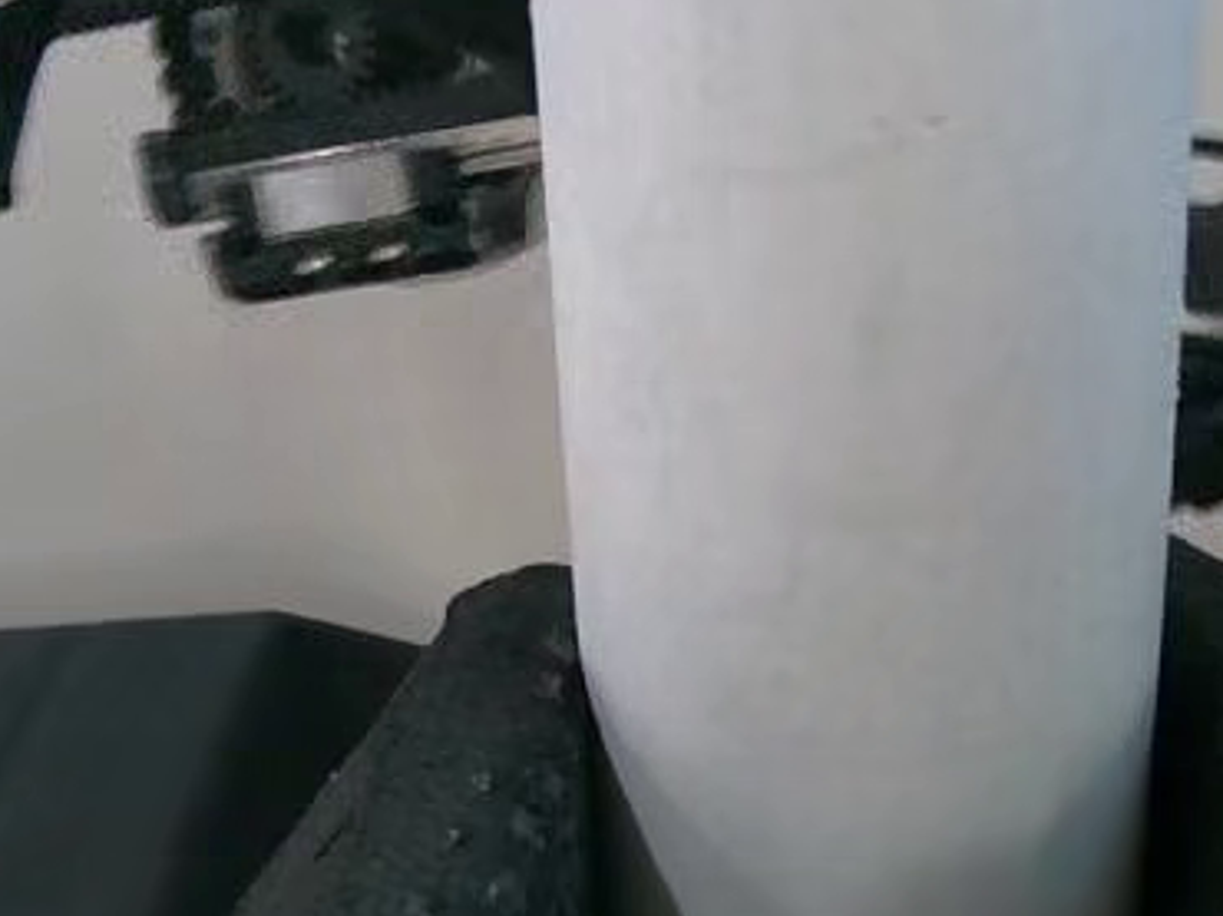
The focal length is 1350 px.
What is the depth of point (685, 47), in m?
0.061
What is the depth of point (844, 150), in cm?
6.0
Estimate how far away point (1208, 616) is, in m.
0.077
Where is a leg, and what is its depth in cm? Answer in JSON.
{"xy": [854, 424], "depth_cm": 6.3}
